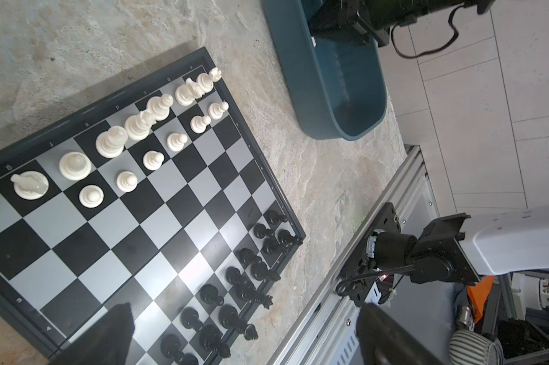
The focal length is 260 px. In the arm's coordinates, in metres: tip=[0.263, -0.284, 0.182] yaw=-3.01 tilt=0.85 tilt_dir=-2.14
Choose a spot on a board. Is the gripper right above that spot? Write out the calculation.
Board: pixel (62, 260)
Spot straight below the gripper: (133, 258)
Gap right in the picture ~ -0.049 m
Gap up in the picture ~ 0.003 m
Picture right, in the arm's axes = (cos(yaw), sin(yaw)) = (cos(-3.01), sin(-3.01)) = (-0.991, -0.131)
Picture up, in the arm's axes = (-sin(yaw), cos(yaw)) = (0.131, -0.991)
Move = gap right * picture right + gap up * picture up = -0.049 * (-0.991, -0.131) + 0.003 * (0.131, -0.991) = (0.049, 0.003) m
Goal = tip + move = (0.263, -0.284) + (0.049, 0.003) = (0.312, -0.281) m
Distance to move = sqrt(0.049**2 + 0.003**2) = 0.049 m
Lined up (within 0.02 m)? 0.049 >= 0.02, so no
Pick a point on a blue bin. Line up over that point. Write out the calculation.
Blue bin: pixel (333, 74)
Spot straight below the gripper: (133, 258)
Gap right in the picture ~ 0.313 m
Gap up in the picture ~ 0.253 m
Picture right, in the arm's axes = (cos(yaw), sin(yaw)) = (cos(-3.01), sin(-3.01)) = (-0.991, -0.131)
Picture up, in the arm's axes = (-sin(yaw), cos(yaw)) = (0.131, -0.991)
Move = gap right * picture right + gap up * picture up = 0.313 * (-0.991, -0.131) + 0.253 * (0.131, -0.991) = (-0.277, -0.292) m
Goal = tip + move = (0.263, -0.284) + (-0.277, -0.292) = (-0.014, -0.576) m
Distance to move = sqrt((-0.277)**2 + (-0.292)**2) = 0.402 m
Already lined up (within 0.02 m)? 0.402 >= 0.02, so no
